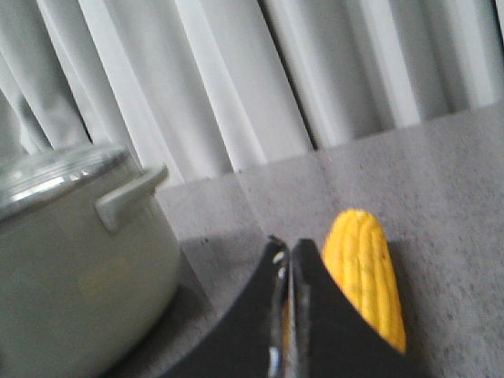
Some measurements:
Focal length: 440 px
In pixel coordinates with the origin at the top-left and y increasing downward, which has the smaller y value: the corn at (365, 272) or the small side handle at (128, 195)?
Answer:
the small side handle
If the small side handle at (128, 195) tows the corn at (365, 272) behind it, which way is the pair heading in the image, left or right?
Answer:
left
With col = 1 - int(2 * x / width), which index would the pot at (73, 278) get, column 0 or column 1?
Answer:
column 1
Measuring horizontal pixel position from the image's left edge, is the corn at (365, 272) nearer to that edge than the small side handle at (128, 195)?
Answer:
no
